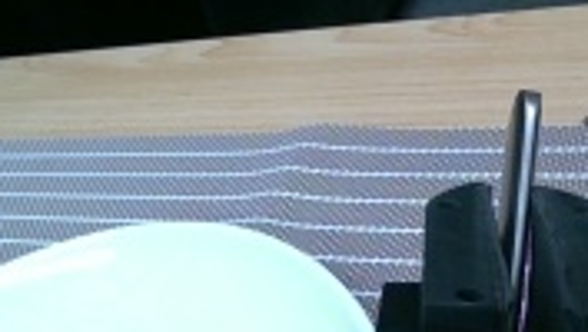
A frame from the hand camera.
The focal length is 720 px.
Prompt: Can you estimate how far pixel (x=200, y=323) is from pixel (x=121, y=217), in millimeters?
Response: Roughly 86 mm in a straight line.

Prompt: Depth to pixel (x=200, y=323), please. Give it in millimeters.
Response: 213 mm from the camera.

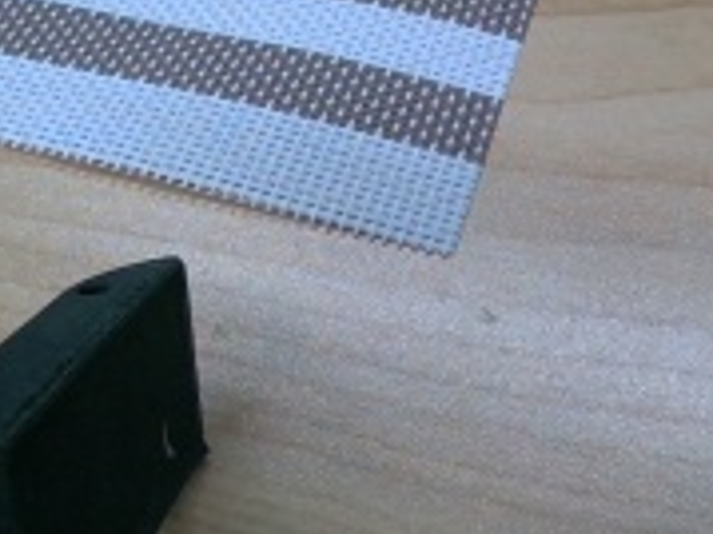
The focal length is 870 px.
Prompt: Can you estimate how far pixel (x=240, y=412) is from pixel (x=25, y=93), in millimeters?
Response: Roughly 60 mm in a straight line.

Prompt: Depth to pixel (x=456, y=480), please. Give it in millimeters.
Response: 98 mm from the camera.

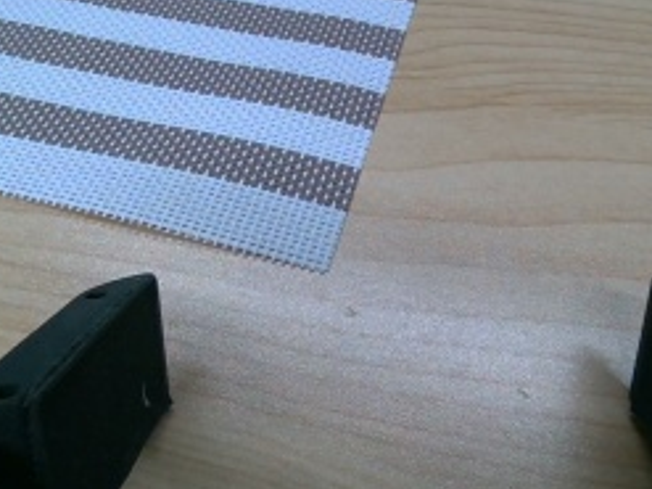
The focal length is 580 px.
Prompt: Can you estimate how far pixel (x=172, y=154) is from pixel (x=492, y=154), in millimeters?
Response: Roughly 70 mm in a straight line.

Prompt: Depth to pixel (x=547, y=30), please. Give it in millimeters.
Response: 146 mm from the camera.

